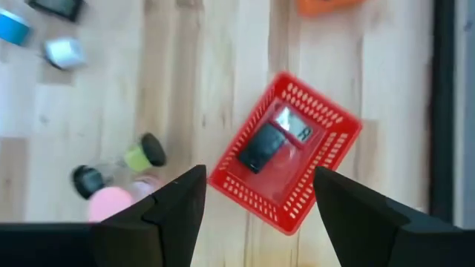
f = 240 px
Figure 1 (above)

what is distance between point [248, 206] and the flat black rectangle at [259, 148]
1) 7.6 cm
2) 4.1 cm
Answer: 1
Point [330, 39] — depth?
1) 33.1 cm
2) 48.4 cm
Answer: 1
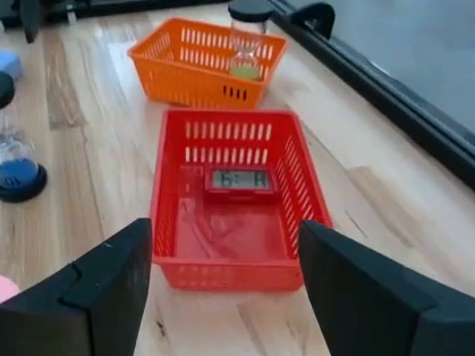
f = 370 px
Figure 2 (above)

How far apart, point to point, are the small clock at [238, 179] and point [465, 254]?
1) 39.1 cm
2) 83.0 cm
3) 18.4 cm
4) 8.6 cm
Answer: 3
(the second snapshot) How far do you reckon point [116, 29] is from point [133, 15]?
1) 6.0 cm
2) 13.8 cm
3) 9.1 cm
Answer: 1
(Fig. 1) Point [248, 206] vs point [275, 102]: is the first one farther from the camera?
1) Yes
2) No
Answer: 2
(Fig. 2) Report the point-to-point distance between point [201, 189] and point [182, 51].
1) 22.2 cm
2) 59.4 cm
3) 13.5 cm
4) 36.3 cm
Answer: 1
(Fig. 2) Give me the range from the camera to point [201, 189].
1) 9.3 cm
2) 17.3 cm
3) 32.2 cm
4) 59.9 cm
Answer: 3
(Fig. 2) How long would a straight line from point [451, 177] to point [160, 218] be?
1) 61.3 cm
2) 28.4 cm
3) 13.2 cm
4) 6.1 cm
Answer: 2
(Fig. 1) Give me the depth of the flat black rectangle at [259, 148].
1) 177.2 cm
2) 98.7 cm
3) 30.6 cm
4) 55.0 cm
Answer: 3
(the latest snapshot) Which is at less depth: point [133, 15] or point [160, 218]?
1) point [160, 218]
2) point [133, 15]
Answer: 1
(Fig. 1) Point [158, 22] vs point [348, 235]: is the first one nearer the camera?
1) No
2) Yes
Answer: 1
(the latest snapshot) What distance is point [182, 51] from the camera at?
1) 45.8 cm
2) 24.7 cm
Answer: 1
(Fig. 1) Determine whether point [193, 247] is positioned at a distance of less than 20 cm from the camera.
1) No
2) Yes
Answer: 2
